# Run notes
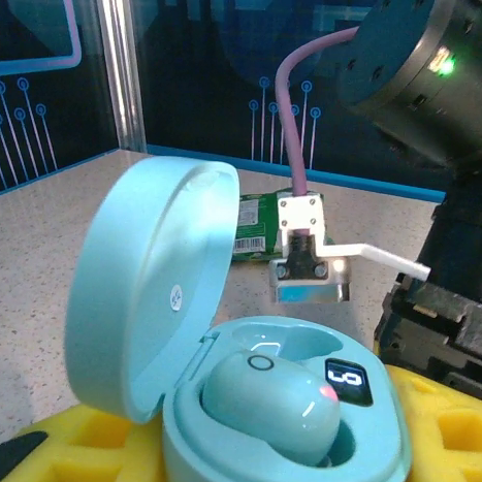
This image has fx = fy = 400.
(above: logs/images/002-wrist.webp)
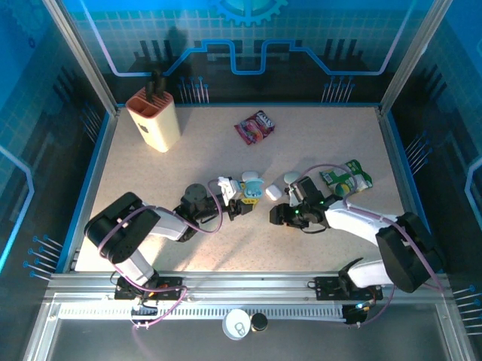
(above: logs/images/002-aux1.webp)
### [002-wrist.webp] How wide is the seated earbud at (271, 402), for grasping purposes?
about 1.2 centimetres

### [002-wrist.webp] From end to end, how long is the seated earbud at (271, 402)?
about 2.0 centimetres

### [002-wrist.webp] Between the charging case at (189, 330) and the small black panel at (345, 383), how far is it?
about 3.5 centimetres

